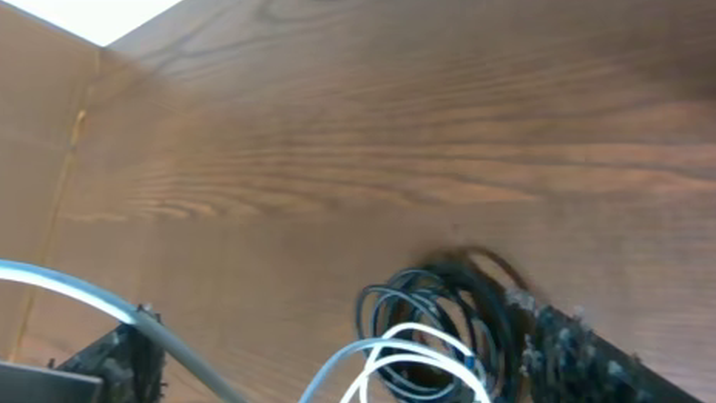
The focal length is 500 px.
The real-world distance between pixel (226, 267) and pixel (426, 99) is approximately 26.5 centimeters.
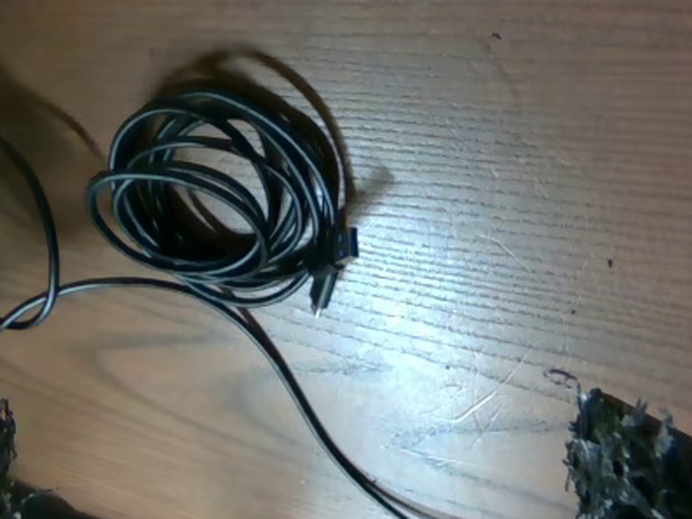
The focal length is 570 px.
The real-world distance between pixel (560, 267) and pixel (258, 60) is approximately 14.6 centimeters.
